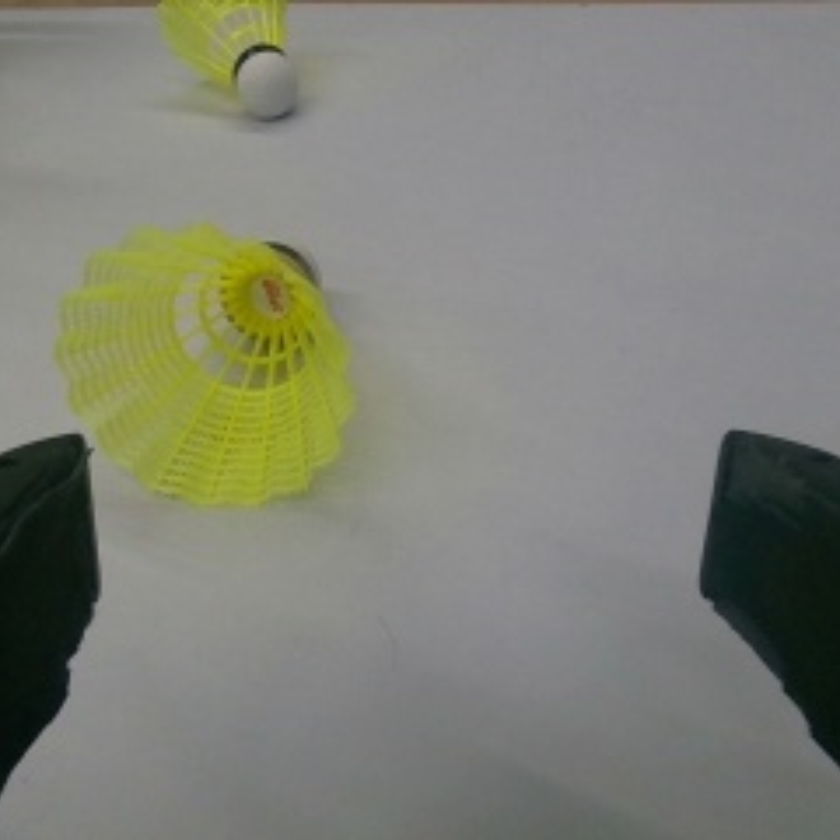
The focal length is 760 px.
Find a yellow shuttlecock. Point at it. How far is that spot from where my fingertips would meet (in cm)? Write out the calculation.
Where the fingertips would meet: pixel (394, 464), depth ≈ 11.2 cm
Yellow shuttlecock: pixel (204, 355), depth ≈ 19.9 cm
Forward = object depth - fingertip depth = 19.9 - 11.2 = 8.7 cm
Right of the fingertips ≈ -4.3 cm
Down from the fingertips ≈ -2.3 cm
Straight-line distance = √(forward² + right² + down²) = √(8.7² + (-4.3)² + (-2.3)²) = 10.0 cm
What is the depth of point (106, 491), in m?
0.185
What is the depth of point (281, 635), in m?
0.148
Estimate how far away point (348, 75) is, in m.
0.367
